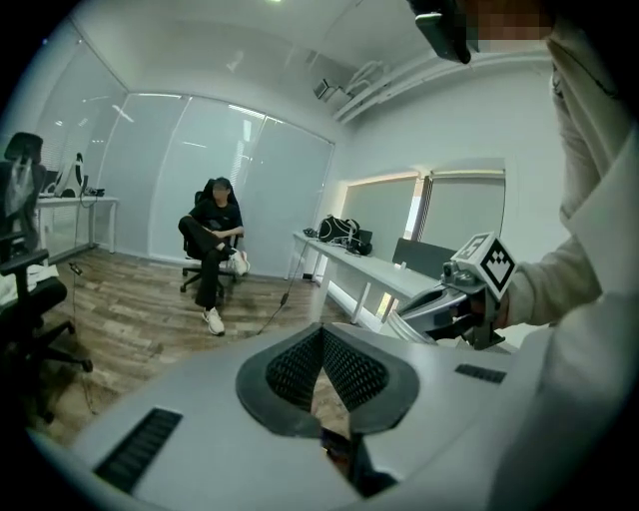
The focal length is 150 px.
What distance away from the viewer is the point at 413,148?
1235mm

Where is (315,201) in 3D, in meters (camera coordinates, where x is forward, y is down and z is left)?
(2.290, -0.823, 0.103)

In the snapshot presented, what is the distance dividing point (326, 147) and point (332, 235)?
5.155 feet

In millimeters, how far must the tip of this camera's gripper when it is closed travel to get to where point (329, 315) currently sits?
1614

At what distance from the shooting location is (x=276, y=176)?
1.95 meters

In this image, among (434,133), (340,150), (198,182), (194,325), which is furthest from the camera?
(340,150)

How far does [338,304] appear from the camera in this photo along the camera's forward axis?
1901 millimetres

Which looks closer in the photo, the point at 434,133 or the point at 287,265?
the point at 434,133

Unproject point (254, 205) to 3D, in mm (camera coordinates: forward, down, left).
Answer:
(1921, -666, 931)

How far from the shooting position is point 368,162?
183.2 cm

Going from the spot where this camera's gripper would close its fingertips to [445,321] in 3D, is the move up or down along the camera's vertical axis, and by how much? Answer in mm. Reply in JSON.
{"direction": "down", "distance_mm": 36}

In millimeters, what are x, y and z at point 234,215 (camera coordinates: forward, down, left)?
(1528, -431, 984)

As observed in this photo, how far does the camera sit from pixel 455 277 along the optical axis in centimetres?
18.2

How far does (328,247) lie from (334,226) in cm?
39.5

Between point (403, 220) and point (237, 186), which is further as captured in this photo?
point (237, 186)

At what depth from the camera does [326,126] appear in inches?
79.72

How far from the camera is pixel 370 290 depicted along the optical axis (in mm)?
1721

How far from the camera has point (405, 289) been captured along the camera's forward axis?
57.8cm

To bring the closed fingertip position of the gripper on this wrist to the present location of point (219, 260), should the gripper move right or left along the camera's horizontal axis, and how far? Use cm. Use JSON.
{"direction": "left", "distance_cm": 76.2}

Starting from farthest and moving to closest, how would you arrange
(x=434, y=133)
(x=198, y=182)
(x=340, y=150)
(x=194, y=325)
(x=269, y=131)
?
1. (x=340, y=150)
2. (x=269, y=131)
3. (x=198, y=182)
4. (x=434, y=133)
5. (x=194, y=325)

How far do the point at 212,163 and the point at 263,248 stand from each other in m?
1.36

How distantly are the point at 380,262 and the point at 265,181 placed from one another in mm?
1816

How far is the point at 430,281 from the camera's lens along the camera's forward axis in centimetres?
88.8

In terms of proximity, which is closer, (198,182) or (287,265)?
(198,182)

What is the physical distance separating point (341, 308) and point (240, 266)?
131.5cm

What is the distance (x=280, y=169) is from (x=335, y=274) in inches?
70.85

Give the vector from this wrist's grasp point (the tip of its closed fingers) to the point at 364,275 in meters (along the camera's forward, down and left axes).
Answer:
(0.705, 0.074, -0.234)
